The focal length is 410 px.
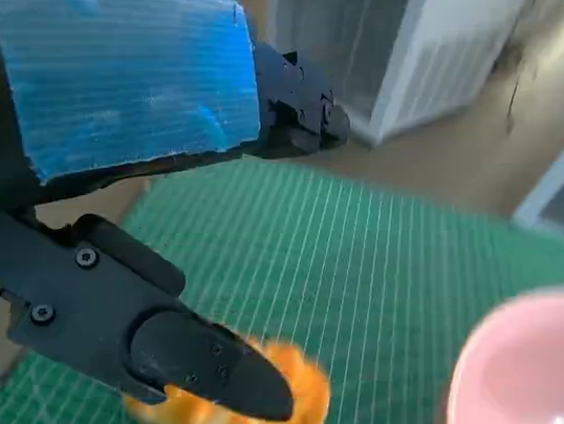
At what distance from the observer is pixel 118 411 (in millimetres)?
233

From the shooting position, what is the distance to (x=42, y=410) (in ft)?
0.74

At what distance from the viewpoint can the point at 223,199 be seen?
1.194 ft

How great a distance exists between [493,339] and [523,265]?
177mm

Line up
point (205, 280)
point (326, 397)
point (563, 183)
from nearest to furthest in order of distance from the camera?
point (326, 397) → point (205, 280) → point (563, 183)

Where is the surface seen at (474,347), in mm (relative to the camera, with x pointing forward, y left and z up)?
(194, -90, -63)

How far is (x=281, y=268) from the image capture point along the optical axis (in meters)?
0.32

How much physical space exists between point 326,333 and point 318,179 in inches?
6.33

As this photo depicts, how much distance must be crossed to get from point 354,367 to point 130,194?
0.23m

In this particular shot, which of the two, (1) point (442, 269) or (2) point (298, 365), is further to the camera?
(1) point (442, 269)

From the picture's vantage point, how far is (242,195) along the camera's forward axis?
0.37m

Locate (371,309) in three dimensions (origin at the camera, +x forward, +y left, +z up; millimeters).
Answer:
(305, -66, -71)

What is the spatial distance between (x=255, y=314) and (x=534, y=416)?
17.7 cm

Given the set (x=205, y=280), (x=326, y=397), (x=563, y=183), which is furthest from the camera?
(x=563, y=183)

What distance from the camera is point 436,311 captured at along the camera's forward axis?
0.31 meters

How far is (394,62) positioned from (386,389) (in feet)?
4.05

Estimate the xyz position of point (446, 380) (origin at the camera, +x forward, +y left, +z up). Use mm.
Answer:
(274, -108, -111)

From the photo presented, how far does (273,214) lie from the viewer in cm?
35.9

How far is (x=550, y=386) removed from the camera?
0.24 metres

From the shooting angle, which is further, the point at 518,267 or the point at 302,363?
the point at 518,267

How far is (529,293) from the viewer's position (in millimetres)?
335

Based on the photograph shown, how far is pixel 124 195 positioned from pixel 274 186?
0.13 metres

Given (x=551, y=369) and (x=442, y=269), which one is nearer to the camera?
(x=551, y=369)
